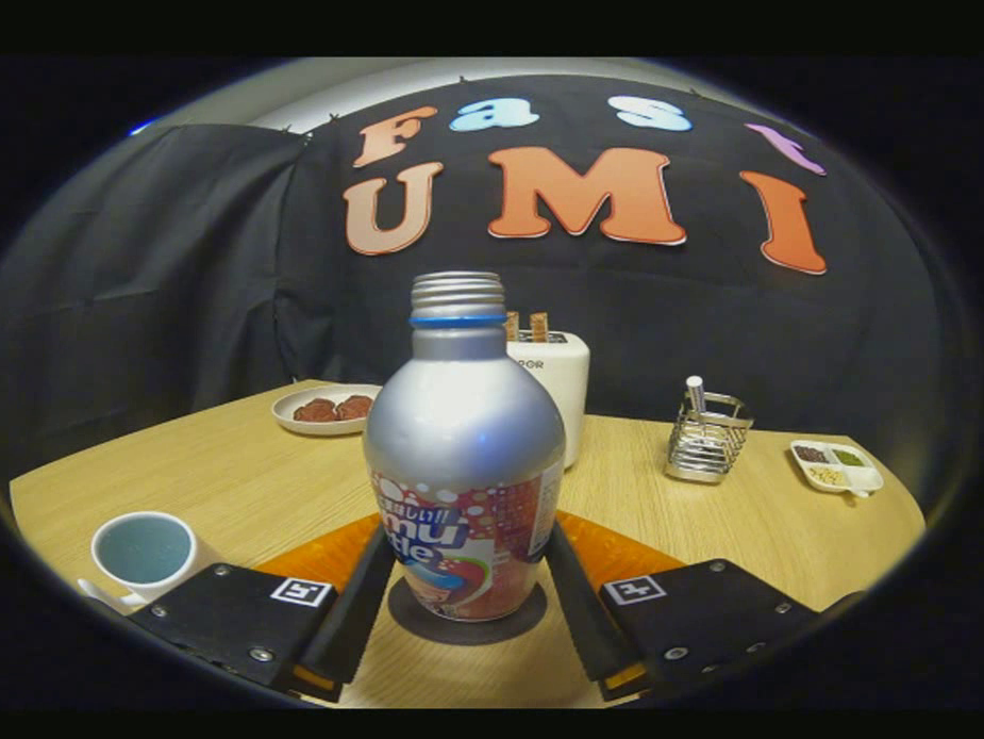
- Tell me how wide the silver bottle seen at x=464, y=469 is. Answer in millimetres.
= 62
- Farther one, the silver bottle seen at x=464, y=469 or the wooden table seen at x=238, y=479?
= wooden table
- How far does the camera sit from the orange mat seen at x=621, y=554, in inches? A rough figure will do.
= 4
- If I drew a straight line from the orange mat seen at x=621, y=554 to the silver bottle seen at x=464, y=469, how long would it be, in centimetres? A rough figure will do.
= 7
